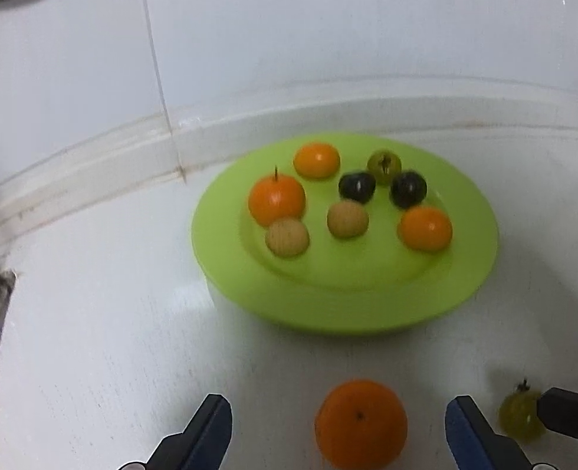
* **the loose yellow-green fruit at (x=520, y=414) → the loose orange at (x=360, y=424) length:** 8.0 cm
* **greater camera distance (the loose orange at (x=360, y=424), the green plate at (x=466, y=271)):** the green plate
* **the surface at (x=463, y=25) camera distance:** 32.1 cm
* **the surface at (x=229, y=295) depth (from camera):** 20.0 cm
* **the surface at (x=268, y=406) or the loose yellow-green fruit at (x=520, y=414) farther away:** the surface at (x=268, y=406)
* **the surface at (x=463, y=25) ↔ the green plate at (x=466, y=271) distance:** 29.7 cm
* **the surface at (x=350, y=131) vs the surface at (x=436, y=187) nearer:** the surface at (x=436, y=187)
